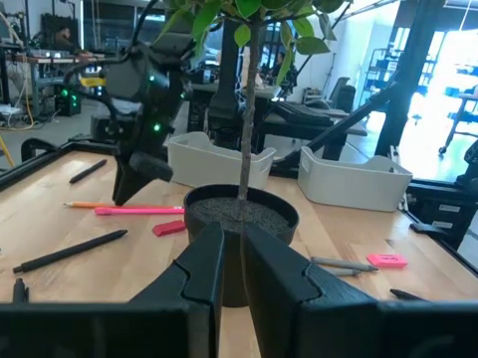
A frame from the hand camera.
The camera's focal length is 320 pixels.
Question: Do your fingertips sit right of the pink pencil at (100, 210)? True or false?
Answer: true

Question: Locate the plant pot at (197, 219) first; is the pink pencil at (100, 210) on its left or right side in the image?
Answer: left

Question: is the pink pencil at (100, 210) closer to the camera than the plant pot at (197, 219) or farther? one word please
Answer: farther

